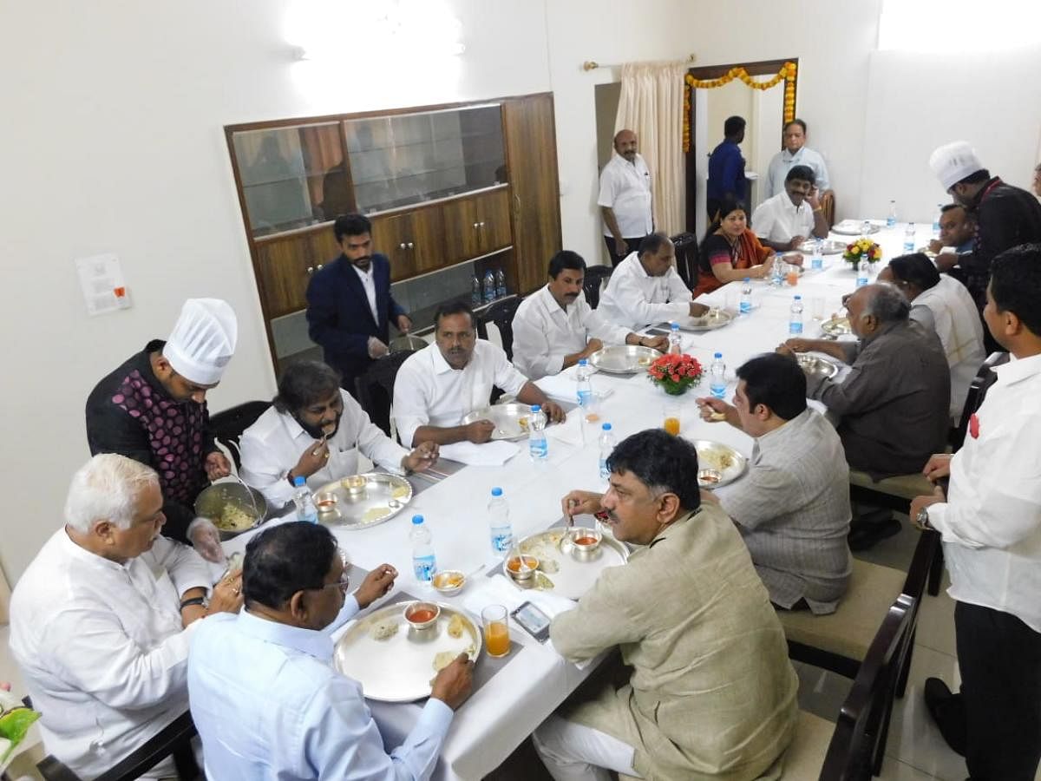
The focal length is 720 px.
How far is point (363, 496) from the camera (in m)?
2.654
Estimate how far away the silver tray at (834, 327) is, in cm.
408.6
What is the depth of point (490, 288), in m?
6.438
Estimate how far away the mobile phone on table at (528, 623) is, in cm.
196.4
